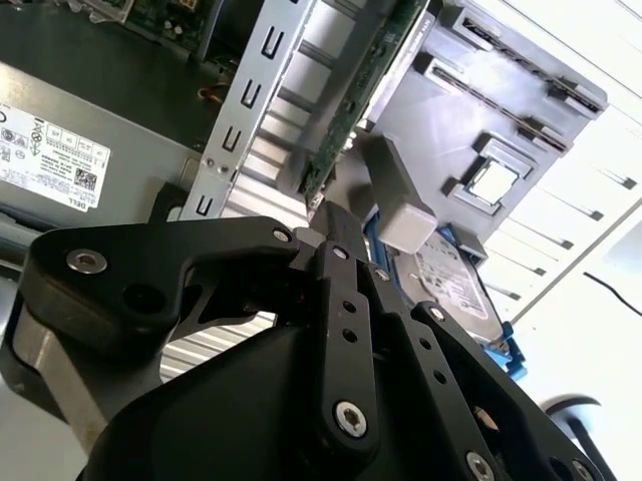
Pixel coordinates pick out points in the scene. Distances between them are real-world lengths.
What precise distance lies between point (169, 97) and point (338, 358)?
213 millimetres

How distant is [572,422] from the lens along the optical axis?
2.000 meters

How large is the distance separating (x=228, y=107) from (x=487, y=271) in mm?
357

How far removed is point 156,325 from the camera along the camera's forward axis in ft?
0.221

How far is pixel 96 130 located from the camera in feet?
0.621

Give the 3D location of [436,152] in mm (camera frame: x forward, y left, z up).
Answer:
(352, -104, 77)

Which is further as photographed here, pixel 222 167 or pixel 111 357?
pixel 222 167

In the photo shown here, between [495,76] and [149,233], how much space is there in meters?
0.318

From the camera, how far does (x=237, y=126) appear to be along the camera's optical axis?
6.81 inches

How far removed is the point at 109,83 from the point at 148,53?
8.3cm

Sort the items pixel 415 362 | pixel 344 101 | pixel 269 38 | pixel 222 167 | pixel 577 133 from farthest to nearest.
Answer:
pixel 577 133 → pixel 344 101 → pixel 222 167 → pixel 269 38 → pixel 415 362

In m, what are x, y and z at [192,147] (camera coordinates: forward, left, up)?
(0.196, 0.063, 0.046)

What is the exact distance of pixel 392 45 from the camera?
0.248 meters

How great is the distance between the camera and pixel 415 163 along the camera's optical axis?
357 mm

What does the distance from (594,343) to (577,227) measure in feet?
5.301

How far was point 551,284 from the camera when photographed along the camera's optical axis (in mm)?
444

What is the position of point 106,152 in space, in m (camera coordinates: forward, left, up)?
(0.195, 0.106, 0.043)

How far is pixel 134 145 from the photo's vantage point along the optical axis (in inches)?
7.60

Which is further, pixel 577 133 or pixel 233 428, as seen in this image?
pixel 577 133

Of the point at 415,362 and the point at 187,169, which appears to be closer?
the point at 415,362

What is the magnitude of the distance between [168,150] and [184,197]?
2.4 cm

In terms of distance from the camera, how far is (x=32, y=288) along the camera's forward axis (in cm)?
6.7

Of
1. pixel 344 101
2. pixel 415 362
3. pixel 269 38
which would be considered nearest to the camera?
pixel 415 362
